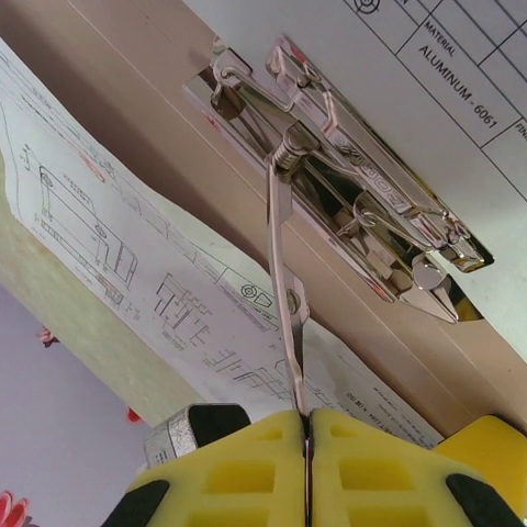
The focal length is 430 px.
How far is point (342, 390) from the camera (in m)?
0.186
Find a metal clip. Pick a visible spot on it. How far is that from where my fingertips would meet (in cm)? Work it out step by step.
Where the fingertips would meet: pixel (307, 431), depth: about 9.3 cm
Metal clip: pixel (378, 214), depth: about 10.7 cm
Ahead = object depth - fingertip depth = 10.7 - 9.3 = 1.4 cm
Right of the fingertips: about 1.8 cm
Down from the fingertips: about -4.9 cm
Straight-line distance = sqrt(ahead^2 + right^2 + down^2) = sqrt(1.4^2 + 1.8^2 + (-4.9)^2) = 5.4 cm
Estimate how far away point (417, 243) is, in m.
0.107
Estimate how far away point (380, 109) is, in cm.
9.3
